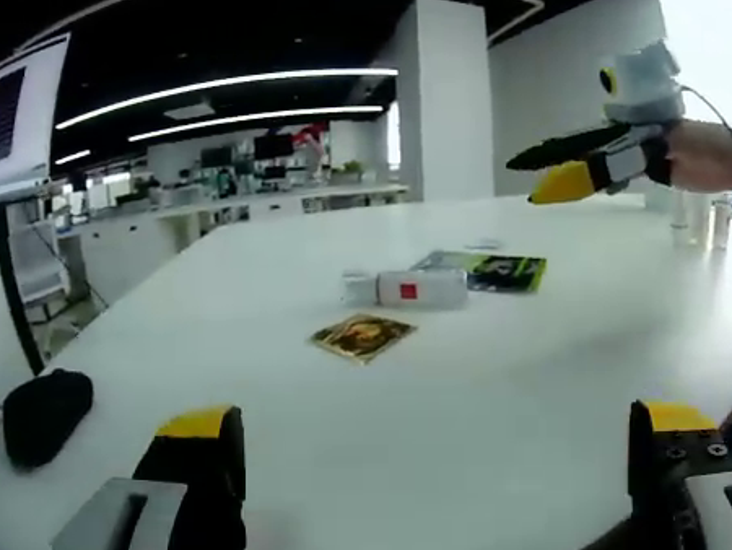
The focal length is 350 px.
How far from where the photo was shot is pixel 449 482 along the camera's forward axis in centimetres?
12.6

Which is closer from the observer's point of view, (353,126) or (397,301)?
(397,301)

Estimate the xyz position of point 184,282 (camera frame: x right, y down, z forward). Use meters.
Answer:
(-0.270, 0.014, 0.462)

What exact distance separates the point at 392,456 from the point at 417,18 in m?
3.371

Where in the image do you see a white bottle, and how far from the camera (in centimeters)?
[407, 287], 31.3 centimeters

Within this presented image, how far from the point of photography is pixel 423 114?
108.53 inches

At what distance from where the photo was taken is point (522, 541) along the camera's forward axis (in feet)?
0.292

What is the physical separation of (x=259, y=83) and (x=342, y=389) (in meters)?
5.392

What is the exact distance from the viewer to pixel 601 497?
0.095 metres

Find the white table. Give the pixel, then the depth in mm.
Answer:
(545, 396), 168 mm

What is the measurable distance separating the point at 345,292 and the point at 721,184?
0.363 meters

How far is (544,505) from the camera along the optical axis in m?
0.102

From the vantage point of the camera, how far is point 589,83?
215.4cm

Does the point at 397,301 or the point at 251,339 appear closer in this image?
the point at 251,339

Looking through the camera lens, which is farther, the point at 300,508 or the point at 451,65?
the point at 451,65

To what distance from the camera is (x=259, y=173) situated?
190.25 inches

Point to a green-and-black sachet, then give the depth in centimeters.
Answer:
[487, 270], 37.9 centimeters

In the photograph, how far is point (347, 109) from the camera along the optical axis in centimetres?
484.2

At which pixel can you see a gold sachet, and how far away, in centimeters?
(363, 337), 26.8 centimeters

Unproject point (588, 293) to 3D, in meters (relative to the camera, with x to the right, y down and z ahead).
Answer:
(0.216, 0.022, 0.289)

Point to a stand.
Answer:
(13,262)

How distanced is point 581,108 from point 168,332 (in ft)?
10.601
